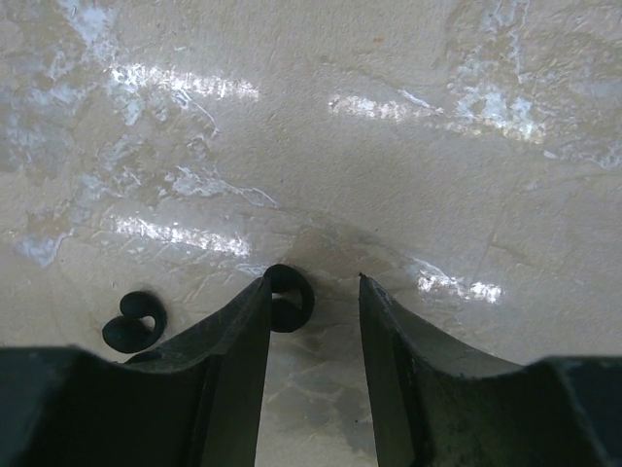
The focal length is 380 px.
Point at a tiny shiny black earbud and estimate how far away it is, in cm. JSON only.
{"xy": [126, 333], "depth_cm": 16.4}
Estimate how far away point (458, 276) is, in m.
0.152
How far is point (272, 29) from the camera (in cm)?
14.2
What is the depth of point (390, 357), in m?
0.084
